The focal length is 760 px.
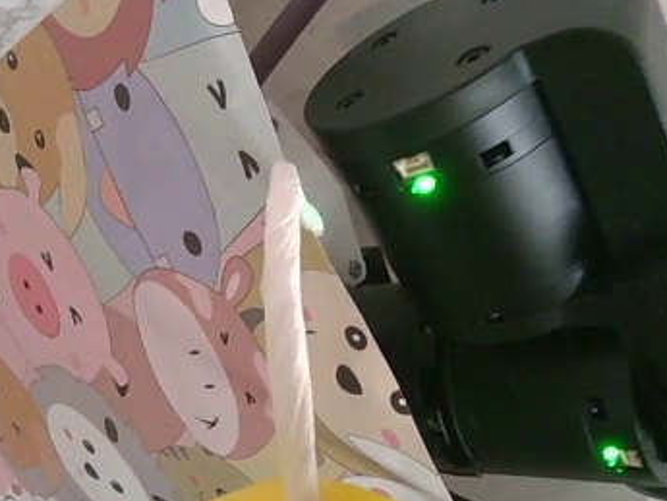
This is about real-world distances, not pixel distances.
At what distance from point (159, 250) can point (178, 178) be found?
0.067ft

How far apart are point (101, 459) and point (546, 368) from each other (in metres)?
0.135

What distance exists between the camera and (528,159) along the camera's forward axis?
0.137 metres

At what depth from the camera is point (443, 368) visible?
7.38 inches

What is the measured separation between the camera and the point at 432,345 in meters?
0.192

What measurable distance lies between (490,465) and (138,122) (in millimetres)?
117

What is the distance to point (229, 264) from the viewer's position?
0.154 meters

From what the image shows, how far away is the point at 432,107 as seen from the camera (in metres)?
0.133

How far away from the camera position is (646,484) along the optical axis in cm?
16.4

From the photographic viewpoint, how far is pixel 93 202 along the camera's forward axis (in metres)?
0.173

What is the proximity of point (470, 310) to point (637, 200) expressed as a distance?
38mm

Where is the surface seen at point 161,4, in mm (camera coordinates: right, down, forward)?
(-32, -45, 139)

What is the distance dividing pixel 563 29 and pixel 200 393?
111 millimetres

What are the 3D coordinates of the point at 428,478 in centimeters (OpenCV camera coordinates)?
(1.9, 4.6, 15.1)

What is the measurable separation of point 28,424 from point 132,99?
14.3cm

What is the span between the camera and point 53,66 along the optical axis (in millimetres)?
164

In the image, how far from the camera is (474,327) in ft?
0.518

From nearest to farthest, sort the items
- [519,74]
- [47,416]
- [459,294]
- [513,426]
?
1. [519,74]
2. [459,294]
3. [513,426]
4. [47,416]

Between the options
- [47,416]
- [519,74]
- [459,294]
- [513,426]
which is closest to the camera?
[519,74]

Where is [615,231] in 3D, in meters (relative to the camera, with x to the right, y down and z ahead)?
(0.053, -0.003, 0.144)

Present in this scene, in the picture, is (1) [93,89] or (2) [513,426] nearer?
(1) [93,89]

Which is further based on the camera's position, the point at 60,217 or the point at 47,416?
the point at 47,416

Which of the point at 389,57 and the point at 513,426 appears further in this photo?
the point at 513,426
